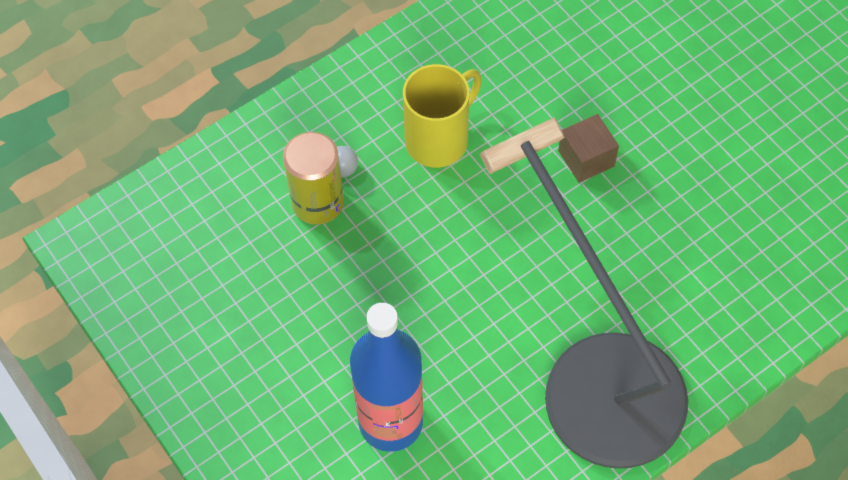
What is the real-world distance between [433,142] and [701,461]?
89.3 centimetres

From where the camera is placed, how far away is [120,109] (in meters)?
2.718

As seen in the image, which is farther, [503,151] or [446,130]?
[446,130]

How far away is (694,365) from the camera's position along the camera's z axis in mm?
1728

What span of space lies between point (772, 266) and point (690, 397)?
0.206m

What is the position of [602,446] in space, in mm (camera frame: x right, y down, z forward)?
(205, 237, 1665)

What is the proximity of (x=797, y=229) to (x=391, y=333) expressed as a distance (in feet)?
2.064

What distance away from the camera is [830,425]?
242.5cm

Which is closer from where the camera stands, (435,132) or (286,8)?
(435,132)

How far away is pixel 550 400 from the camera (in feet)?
5.547

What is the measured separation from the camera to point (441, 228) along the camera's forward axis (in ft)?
5.952

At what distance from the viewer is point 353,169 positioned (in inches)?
71.92

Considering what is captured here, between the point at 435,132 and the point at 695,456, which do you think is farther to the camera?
the point at 695,456

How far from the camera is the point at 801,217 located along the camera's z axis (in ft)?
5.960

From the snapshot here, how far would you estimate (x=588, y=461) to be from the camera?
167.0cm

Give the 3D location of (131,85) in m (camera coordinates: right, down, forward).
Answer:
(-0.553, -0.292, 2.742)

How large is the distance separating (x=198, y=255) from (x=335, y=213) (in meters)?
0.177
